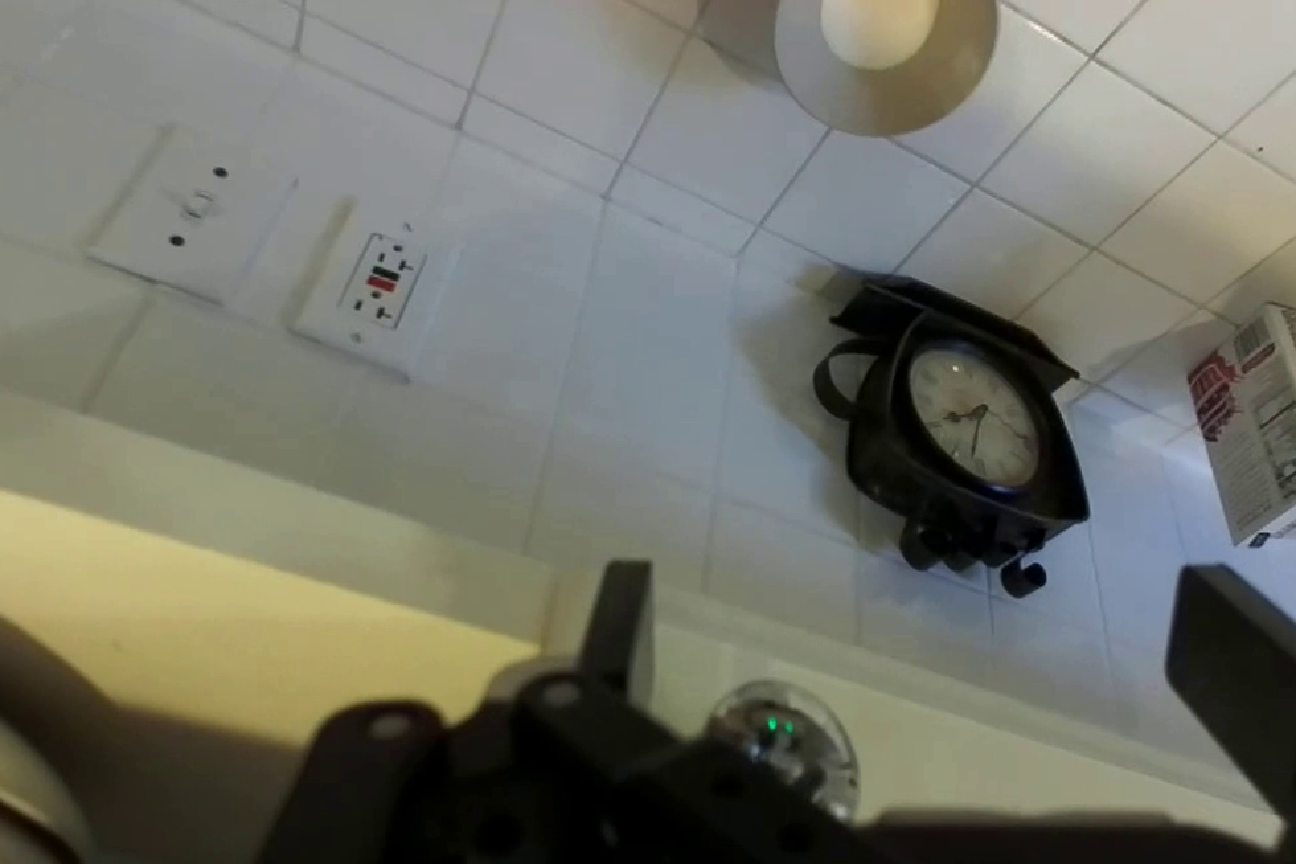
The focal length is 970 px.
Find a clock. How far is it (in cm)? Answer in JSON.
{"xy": [960, 447], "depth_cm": 68.1}
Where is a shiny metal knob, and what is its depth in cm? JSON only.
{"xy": [766, 732], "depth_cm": 17.2}
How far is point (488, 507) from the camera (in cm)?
53.2
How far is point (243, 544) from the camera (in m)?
0.181
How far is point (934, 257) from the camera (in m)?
0.732
